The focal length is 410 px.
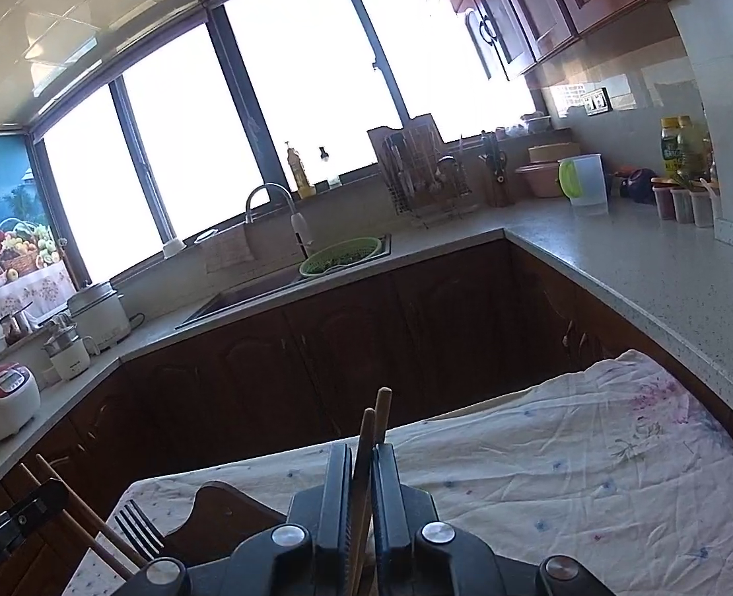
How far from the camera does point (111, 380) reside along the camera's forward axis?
4.181ft

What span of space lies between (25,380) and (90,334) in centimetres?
60.1

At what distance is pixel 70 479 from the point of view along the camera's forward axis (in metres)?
0.925

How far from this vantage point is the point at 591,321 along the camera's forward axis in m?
0.652

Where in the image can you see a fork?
[136,532]

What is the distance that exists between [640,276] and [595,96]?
3.504 feet

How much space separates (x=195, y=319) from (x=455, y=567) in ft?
4.986

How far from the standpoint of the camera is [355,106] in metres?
1.754

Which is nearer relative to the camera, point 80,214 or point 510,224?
point 510,224

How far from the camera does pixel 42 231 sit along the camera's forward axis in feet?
5.843

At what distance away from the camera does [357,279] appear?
3.997ft

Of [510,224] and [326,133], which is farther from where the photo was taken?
[326,133]

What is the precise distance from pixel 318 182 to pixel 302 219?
0.831 ft

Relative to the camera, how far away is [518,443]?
381 millimetres

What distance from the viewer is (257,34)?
1668 mm

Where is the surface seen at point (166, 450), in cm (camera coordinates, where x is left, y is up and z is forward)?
(82.2, -60.1, 143.1)

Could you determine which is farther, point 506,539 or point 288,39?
point 288,39

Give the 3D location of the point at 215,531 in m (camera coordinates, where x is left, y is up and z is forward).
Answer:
(0.081, -0.123, 0.181)
